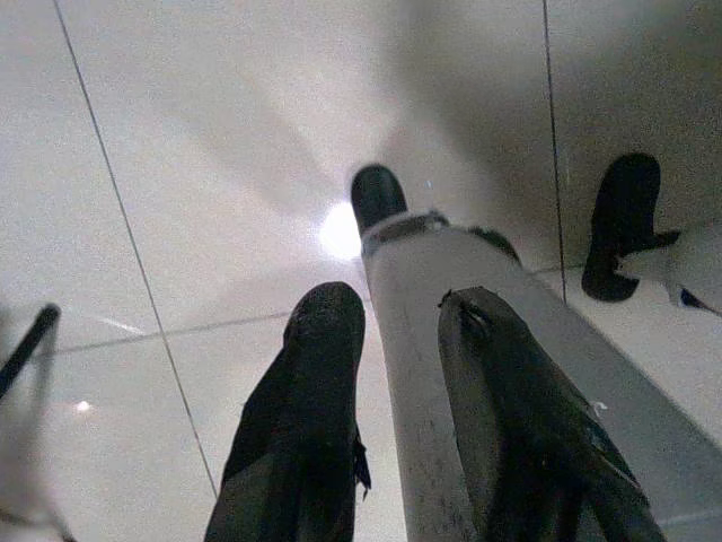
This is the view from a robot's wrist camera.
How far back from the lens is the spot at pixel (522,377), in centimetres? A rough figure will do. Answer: 7 centimetres
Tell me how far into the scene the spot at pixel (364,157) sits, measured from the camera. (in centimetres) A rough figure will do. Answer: 56 centimetres
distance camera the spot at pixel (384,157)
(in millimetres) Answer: 566 millimetres
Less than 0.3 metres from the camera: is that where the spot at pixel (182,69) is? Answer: no
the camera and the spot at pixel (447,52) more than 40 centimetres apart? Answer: yes
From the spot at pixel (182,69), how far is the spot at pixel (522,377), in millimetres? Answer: 586 millimetres
